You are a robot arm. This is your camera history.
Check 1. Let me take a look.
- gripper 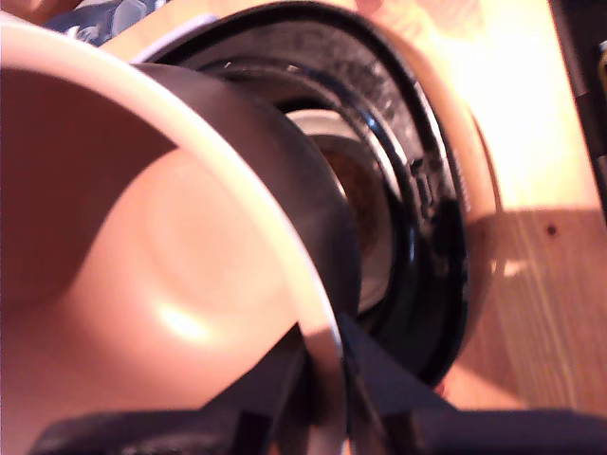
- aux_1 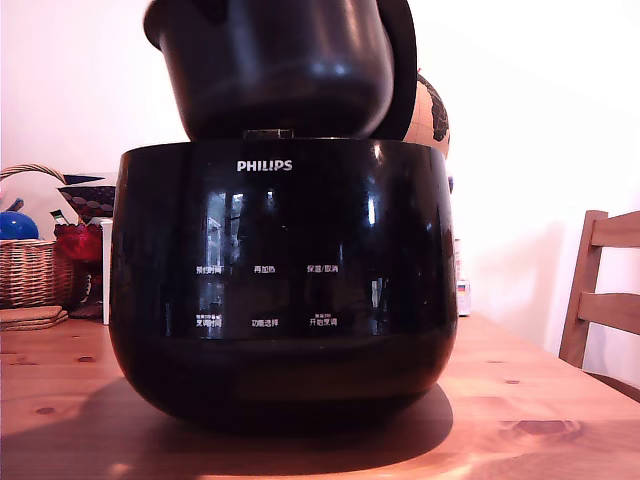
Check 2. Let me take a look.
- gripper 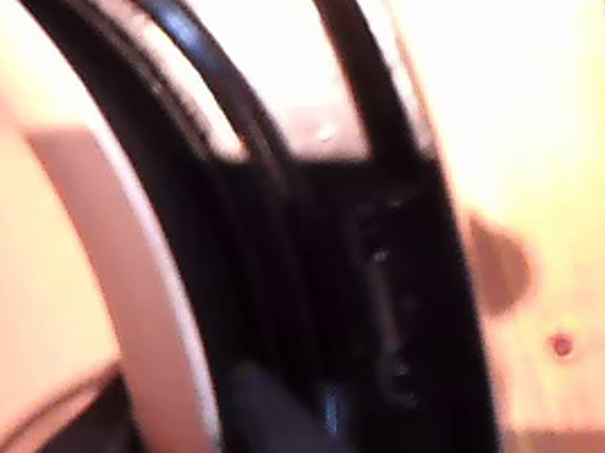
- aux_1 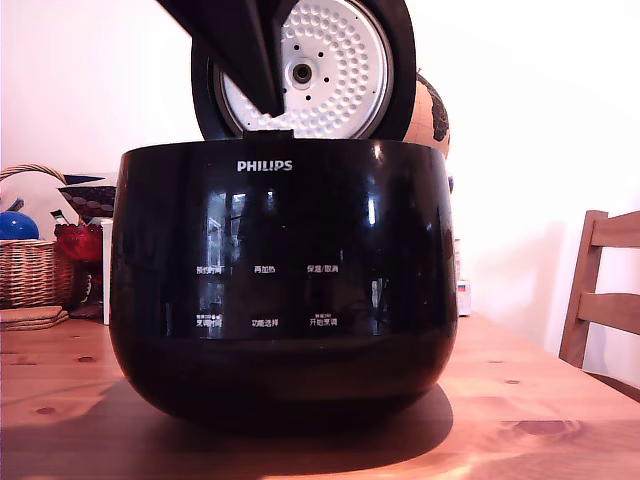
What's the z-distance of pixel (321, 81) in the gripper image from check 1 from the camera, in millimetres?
198

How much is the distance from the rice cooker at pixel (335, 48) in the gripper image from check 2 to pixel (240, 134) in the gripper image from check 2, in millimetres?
18

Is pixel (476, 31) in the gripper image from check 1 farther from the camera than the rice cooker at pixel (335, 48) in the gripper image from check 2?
yes

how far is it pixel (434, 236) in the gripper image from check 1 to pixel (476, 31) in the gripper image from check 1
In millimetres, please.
191

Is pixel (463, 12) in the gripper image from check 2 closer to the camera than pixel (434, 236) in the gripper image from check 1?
no

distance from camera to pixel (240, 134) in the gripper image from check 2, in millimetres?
143

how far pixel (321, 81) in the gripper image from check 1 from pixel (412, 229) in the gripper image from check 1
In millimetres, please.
79

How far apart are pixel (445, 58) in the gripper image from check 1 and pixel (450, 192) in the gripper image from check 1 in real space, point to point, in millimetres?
172

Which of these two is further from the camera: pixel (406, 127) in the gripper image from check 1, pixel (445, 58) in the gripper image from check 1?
pixel (445, 58) in the gripper image from check 1

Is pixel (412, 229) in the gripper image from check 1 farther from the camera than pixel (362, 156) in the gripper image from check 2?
yes

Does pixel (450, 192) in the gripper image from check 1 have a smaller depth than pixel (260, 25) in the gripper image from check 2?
no

